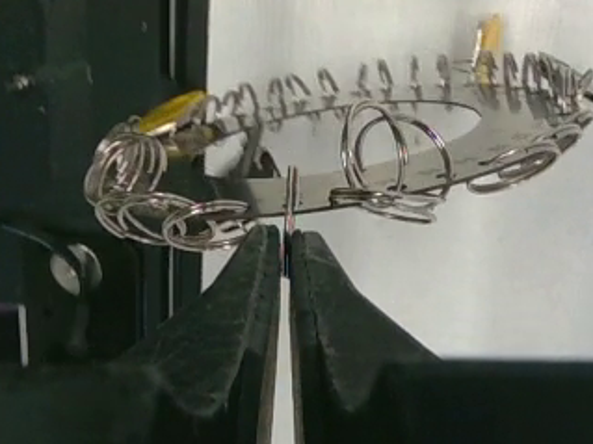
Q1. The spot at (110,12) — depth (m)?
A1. 0.365 meters

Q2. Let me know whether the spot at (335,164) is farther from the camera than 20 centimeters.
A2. yes

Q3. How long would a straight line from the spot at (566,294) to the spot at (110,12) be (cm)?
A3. 27.0 centimeters

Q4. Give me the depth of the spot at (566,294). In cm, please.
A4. 37.0 centimeters

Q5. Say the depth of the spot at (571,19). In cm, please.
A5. 32.4 centimeters

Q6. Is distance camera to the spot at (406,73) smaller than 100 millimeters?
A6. no

